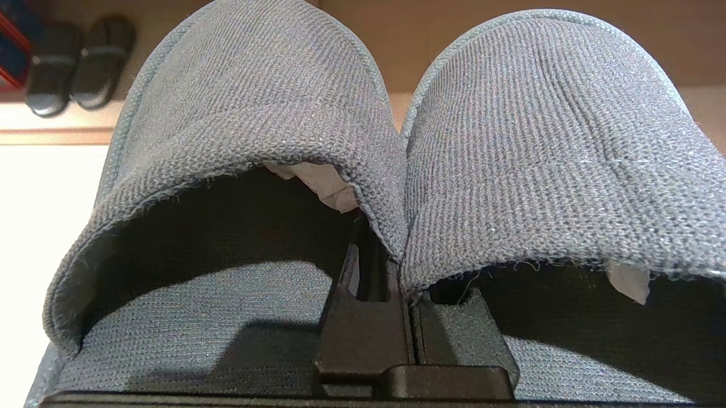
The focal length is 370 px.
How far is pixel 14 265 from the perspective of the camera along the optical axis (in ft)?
2.51

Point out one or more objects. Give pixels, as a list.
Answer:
- grey-blue knit slippers [363,128]
